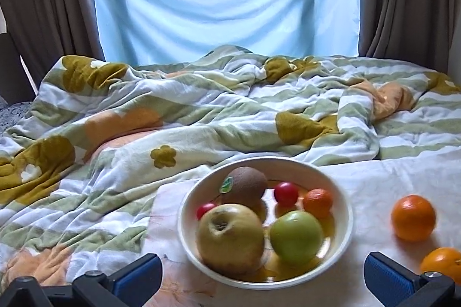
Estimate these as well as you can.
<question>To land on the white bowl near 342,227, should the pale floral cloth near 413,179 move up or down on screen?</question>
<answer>Down</answer>
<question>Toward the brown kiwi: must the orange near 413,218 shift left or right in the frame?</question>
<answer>Left</answer>
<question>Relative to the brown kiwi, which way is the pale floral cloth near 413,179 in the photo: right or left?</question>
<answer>Right</answer>
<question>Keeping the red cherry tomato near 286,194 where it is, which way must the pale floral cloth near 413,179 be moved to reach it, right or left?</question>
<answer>Left</answer>
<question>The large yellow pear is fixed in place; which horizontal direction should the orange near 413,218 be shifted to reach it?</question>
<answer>Left</answer>
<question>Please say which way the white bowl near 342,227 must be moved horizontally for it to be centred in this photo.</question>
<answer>Left</answer>
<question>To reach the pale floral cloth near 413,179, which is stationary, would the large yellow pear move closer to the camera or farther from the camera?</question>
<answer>Farther</answer>
